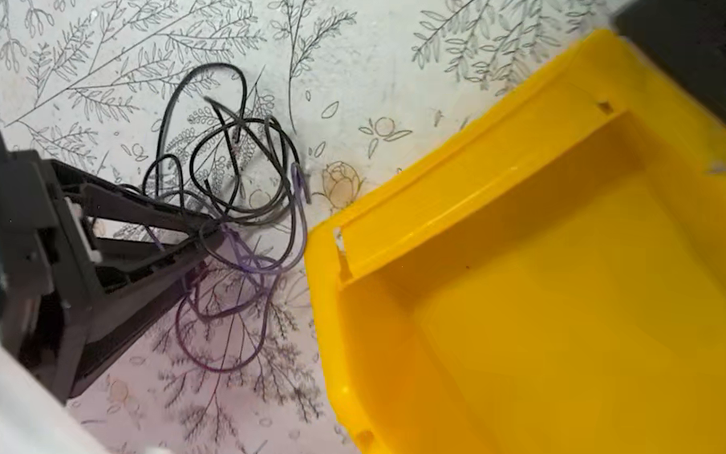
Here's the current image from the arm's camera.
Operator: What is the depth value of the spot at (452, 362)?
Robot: 24 centimeters
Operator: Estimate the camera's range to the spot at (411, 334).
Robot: 23 centimeters
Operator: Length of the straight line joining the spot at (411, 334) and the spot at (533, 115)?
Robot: 10 centimeters
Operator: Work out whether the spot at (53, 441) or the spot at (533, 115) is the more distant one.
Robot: the spot at (533, 115)
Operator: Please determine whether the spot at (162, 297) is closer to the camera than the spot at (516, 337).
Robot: yep
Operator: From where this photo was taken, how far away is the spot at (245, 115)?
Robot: 23 centimeters
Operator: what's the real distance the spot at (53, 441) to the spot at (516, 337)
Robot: 18 centimeters
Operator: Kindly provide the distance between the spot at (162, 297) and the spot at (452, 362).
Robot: 12 centimeters
